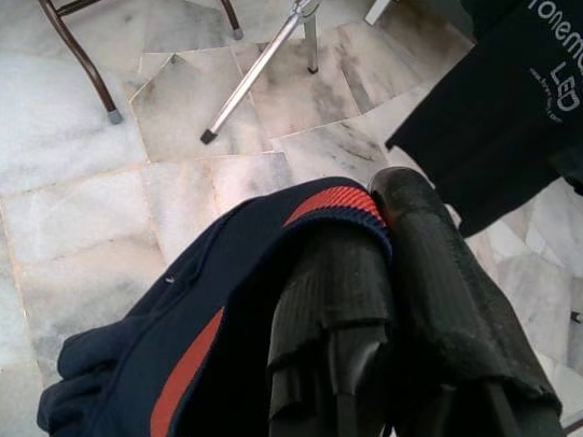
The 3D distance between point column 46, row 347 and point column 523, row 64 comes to 965 mm.
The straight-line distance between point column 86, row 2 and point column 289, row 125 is 534 mm.
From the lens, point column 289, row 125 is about 1164 mm away.
